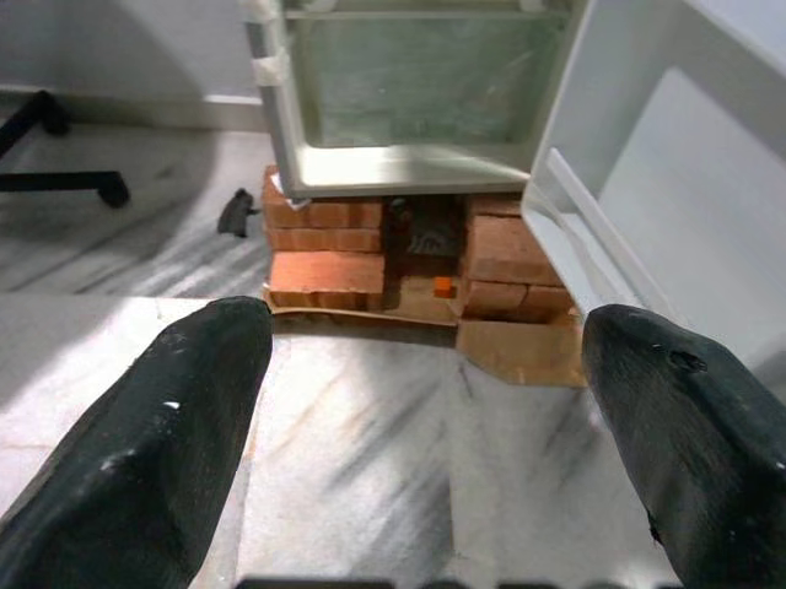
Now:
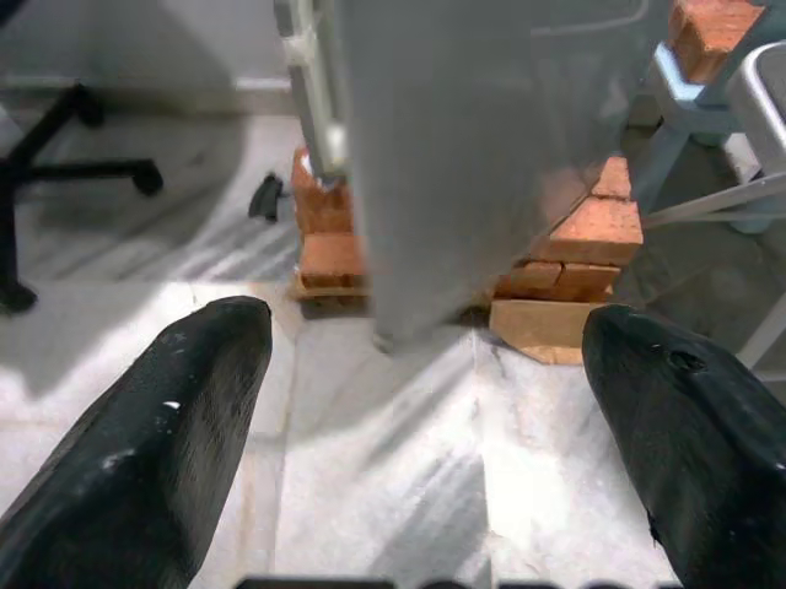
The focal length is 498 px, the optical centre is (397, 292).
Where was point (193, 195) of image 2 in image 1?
[160, 209]
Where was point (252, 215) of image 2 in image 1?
[220, 231]
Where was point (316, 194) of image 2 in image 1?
[286, 211]
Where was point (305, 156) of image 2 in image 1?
[275, 174]
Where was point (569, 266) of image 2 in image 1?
[533, 288]
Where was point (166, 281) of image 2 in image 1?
[130, 296]
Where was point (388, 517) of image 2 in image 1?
[354, 539]
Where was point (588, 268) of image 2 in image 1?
[552, 290]
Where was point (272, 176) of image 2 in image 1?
[241, 191]
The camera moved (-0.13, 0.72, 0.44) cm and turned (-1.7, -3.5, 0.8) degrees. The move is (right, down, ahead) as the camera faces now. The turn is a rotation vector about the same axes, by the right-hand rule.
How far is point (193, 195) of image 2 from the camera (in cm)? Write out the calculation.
Match in image 1: (160, 209)
Lens distortion: small
With the camera's turn undone = (160, 209) rotated by (1.7, 3.5, -0.8) degrees = (194, 199)
Shift in y = 199 - 195 = 4 px, too small to triangulate
Estimated depth ≈ 103.8 cm
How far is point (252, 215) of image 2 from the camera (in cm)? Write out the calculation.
Match in image 1: (220, 231)
Lens distortion: small
With the camera's turn undone = (220, 231) rotated by (1.7, 3.5, -0.8) degrees = (252, 220)
Shift in y = 220 - 215 = 5 px, too small to triangulate
Estimated depth ≈ 100.7 cm
